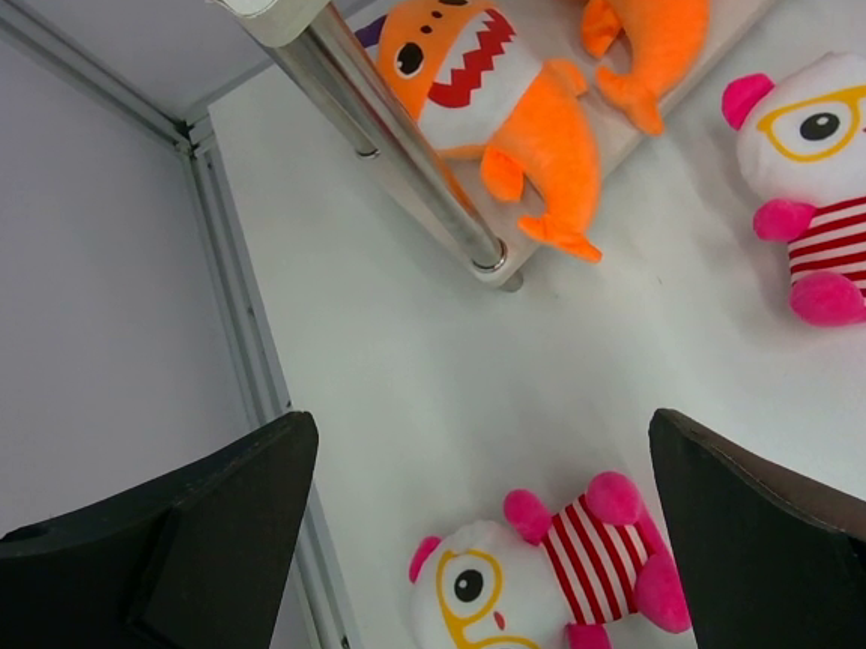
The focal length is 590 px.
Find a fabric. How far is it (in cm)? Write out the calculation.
Position in the image: (597, 559)
Edges: (576, 500), (625, 615)
Size in pixels = sqrt((625 - 576)^2 + (615 - 500)^2) = 125 px
Actual size ≈ 8.1 cm
Distance from the camera = focal length * actual size / size in pixels = 590 * 8.1 / 125 = 38.2 cm
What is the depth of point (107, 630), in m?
0.070
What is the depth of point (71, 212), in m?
0.510
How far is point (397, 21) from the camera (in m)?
0.402
